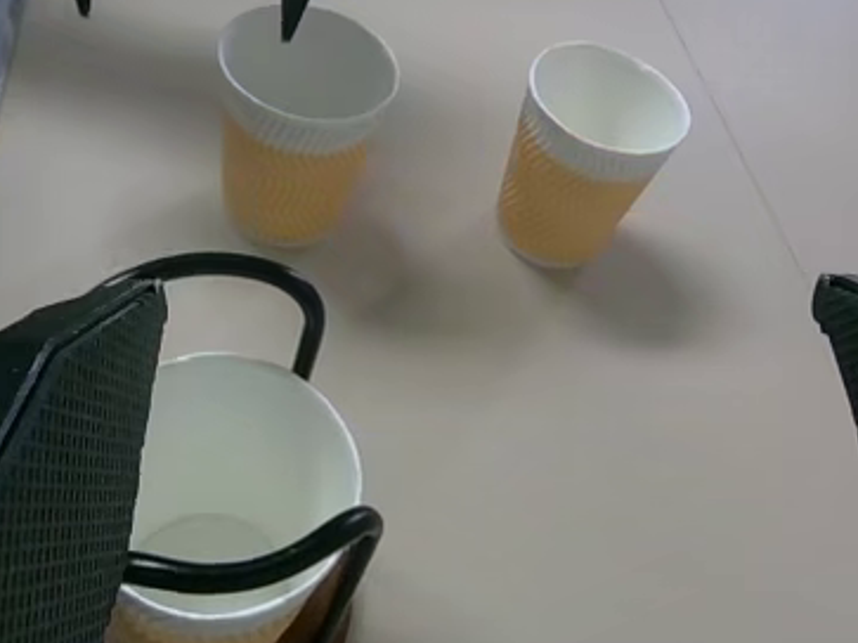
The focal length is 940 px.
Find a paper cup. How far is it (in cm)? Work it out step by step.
Location: (601, 117)
Edges: (508, 243), (637, 60)
Apparent span = sqrt((637 - 508)^2 + (243 - 60)^2) = 224 px
Real span ≈ 10.2 cm
Distance from the camera = focal length * real span / apparent span = 940 * 10.2 / 224 = 42.8 cm
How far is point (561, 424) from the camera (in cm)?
38.8
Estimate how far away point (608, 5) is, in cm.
61.8
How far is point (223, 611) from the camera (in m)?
0.23
